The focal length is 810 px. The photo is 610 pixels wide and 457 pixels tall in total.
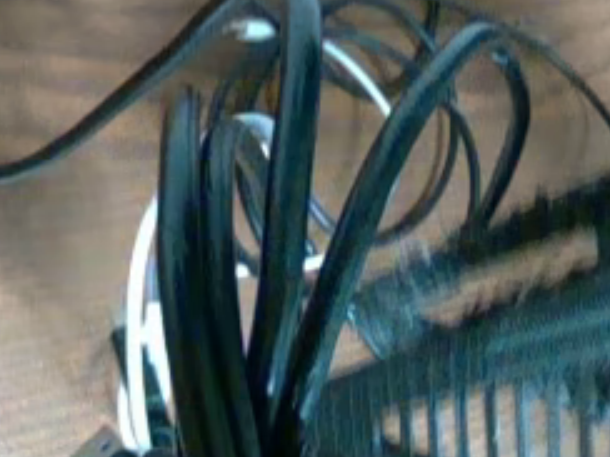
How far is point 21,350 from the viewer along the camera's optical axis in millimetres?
261

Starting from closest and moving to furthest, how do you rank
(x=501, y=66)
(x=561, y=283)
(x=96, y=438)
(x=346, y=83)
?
(x=561, y=283), (x=96, y=438), (x=346, y=83), (x=501, y=66)

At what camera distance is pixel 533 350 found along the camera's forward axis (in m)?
0.121

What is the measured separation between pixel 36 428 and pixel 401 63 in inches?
9.13

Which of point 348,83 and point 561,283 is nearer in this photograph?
point 561,283

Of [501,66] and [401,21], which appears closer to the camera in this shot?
[401,21]

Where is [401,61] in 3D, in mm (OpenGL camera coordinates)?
(45, 79, -386)

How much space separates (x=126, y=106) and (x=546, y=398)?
20.6cm

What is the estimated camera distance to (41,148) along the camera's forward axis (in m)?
0.273

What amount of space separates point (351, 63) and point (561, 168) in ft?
0.505

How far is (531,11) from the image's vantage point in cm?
45.6

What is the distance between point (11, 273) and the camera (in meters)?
0.262

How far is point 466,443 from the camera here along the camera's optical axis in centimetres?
13.1

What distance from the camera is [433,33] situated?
0.402 m

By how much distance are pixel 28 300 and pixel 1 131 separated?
58 millimetres

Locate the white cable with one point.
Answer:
(138, 305)

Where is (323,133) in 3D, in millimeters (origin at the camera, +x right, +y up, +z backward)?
(7, 41, -352)

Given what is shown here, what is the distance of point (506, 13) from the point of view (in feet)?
1.449
